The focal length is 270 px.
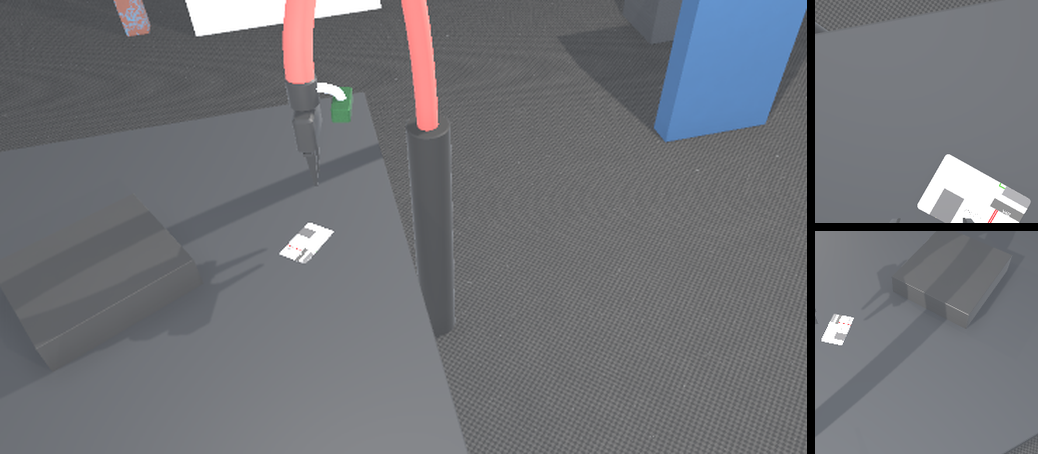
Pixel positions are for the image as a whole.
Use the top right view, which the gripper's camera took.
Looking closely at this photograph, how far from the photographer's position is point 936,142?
0.23 meters

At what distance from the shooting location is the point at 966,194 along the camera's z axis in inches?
9.25

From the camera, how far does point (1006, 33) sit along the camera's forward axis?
9.07 inches

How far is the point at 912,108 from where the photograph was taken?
233 millimetres

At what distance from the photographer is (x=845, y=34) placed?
0.23 metres

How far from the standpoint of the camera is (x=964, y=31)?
0.23m

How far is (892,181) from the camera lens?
0.773ft

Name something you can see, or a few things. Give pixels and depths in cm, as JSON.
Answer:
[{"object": "card", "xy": [974, 201], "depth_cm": 23.5}]
